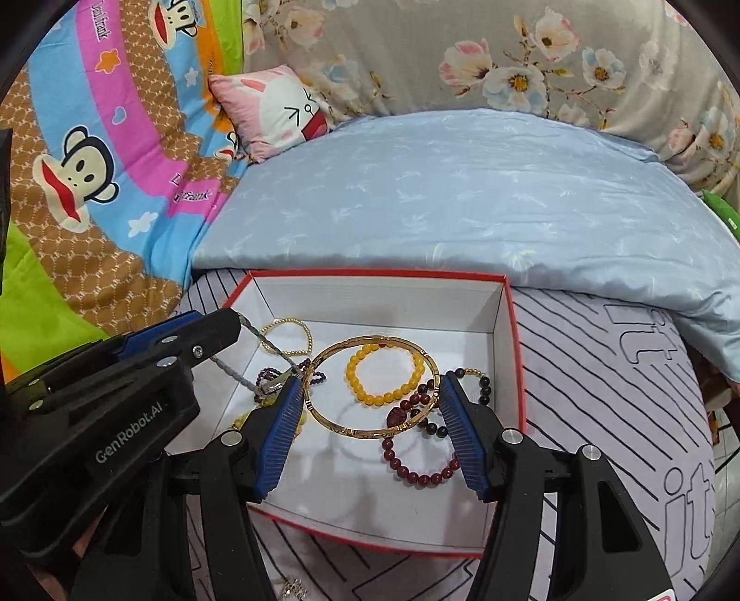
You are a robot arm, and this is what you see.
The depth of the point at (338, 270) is 9.2 in.
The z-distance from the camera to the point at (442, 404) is 4.4 in.
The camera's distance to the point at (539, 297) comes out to 10.1 in.
